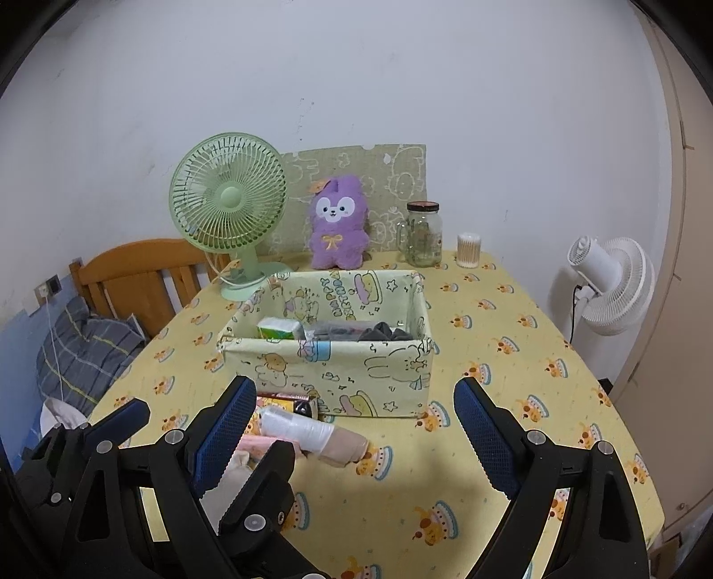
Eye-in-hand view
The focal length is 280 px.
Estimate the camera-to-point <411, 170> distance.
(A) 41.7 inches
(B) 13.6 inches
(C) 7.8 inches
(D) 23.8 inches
D
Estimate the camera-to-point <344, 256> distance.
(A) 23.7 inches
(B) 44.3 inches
A
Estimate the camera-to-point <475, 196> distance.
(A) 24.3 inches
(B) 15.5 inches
A
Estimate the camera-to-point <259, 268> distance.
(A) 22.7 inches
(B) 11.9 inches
A
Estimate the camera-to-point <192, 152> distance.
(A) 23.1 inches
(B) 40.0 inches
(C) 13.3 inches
C
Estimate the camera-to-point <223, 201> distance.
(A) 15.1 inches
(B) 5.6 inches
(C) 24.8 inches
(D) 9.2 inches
A
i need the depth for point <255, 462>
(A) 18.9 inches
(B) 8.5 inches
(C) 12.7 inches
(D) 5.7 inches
B
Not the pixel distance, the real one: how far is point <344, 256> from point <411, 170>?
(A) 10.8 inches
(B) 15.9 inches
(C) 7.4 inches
A
